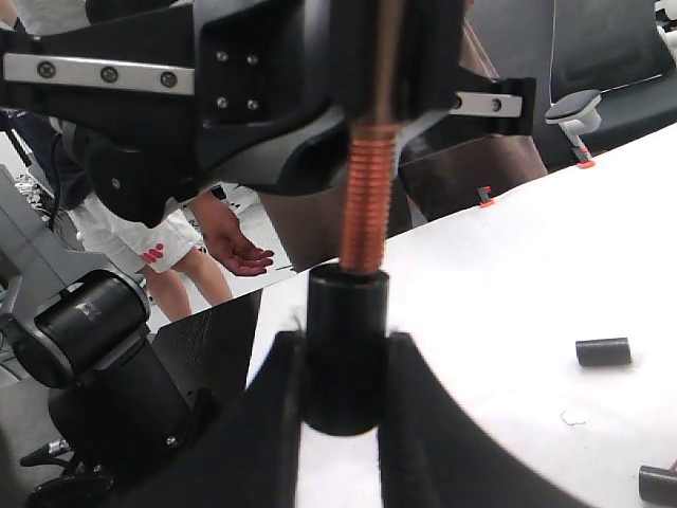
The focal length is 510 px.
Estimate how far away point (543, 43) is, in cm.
152.5
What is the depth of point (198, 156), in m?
0.134
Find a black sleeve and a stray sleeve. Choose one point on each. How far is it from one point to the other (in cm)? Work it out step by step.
Black sleeve: at (344, 323), depth: about 10.4 cm
Stray sleeve: at (603, 352), depth: about 35.8 cm
Difference across the image: about 18.9 cm
Depth difference = 35.8 - 10.4 = 25.4 cm
Straight-line distance = sqrt(difference across the image^2 + depth difference^2) = sqrt(18.9^2 + 25.4^2) = 31.7 cm
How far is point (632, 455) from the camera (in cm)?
29.9
